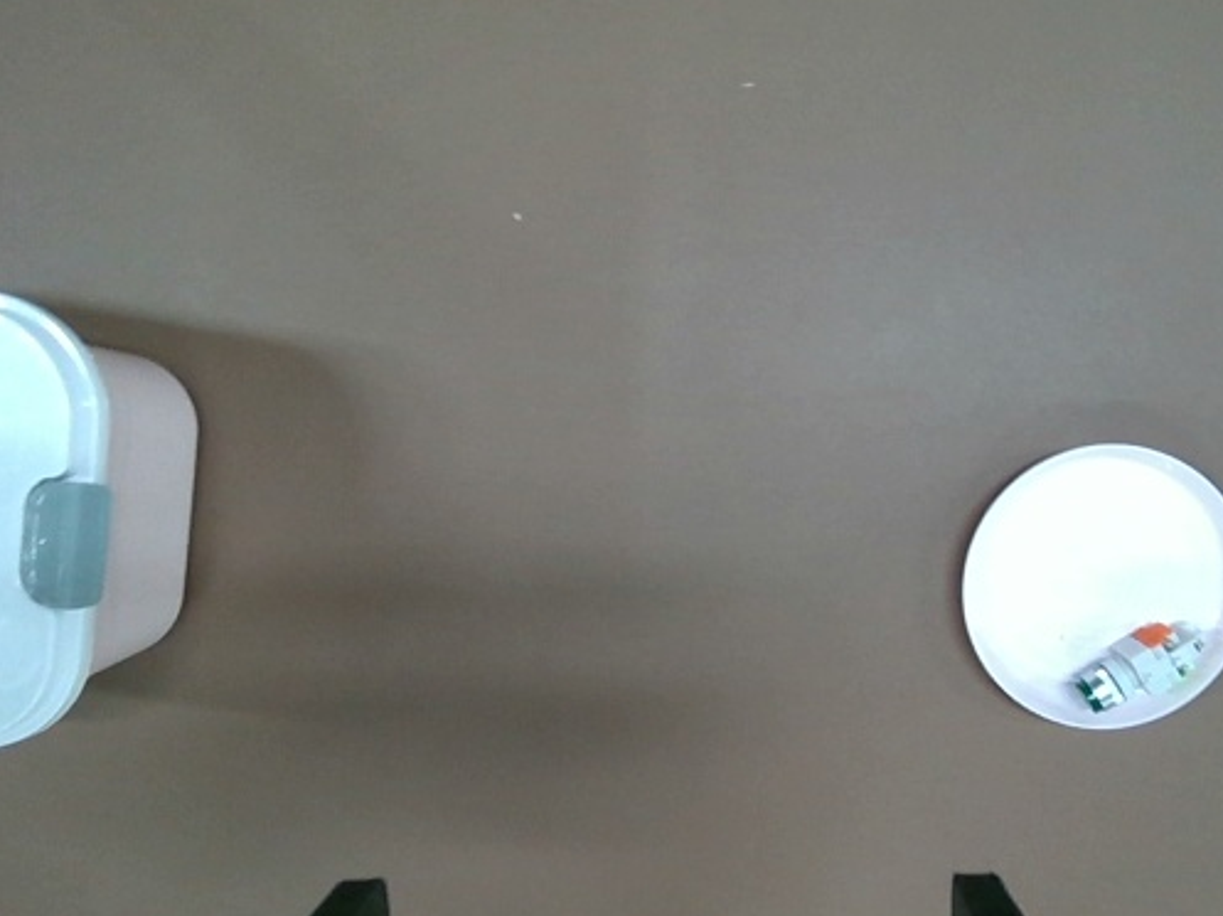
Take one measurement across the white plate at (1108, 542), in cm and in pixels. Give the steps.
True span ≈ 18.4 cm
Edges: (1107, 444), (1107, 727)
Span in the image = 727 − 444 = 283 px
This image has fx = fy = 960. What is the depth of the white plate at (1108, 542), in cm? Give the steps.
Depth = focal length × true span ÷ span in the image = 960 × 18.4 ÷ 283 = 62.4 cm
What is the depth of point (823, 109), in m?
0.60
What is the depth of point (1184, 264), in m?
0.60
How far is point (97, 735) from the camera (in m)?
0.65
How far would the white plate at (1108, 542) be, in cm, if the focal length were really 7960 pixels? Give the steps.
Depth = focal length × true span ÷ span in the image = 7960 × 18.4 ÷ 283 = 517.5 cm
